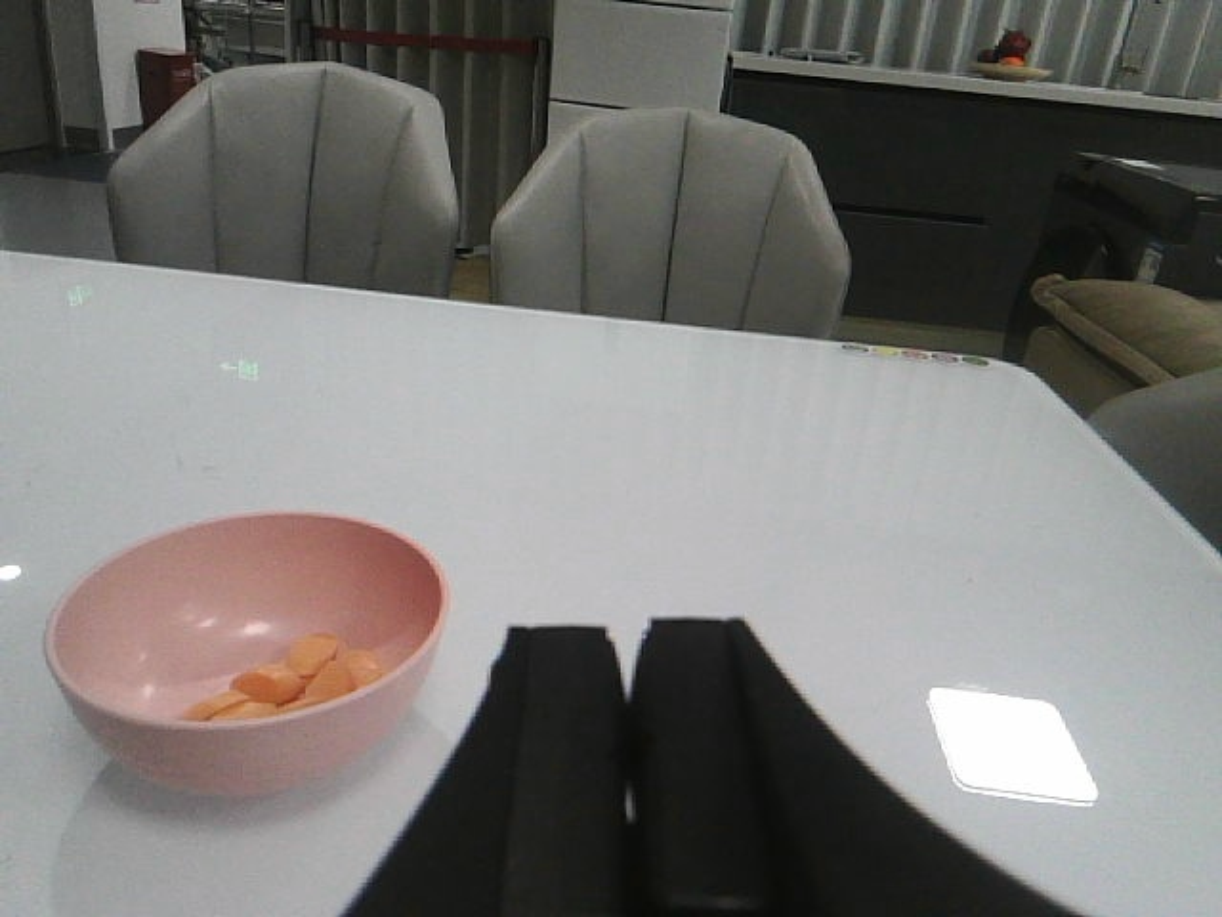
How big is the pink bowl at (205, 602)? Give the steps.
True size: about 12.3 cm
Edges: (46, 654), (432, 654)
Size in the image = 432 - 46 = 386 px
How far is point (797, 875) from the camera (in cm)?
7.4
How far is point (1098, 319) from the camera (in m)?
1.323
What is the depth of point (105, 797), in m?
0.331
